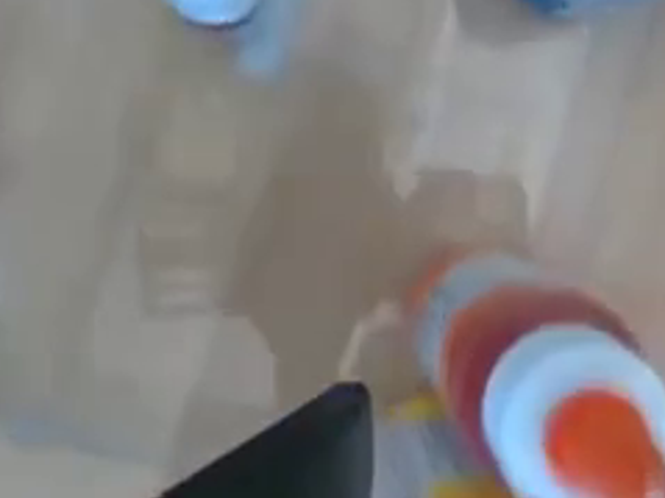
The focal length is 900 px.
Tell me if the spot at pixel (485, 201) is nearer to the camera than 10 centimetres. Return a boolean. false
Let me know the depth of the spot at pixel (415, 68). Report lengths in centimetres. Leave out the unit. 22.3
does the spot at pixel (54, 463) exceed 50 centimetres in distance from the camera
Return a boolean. false
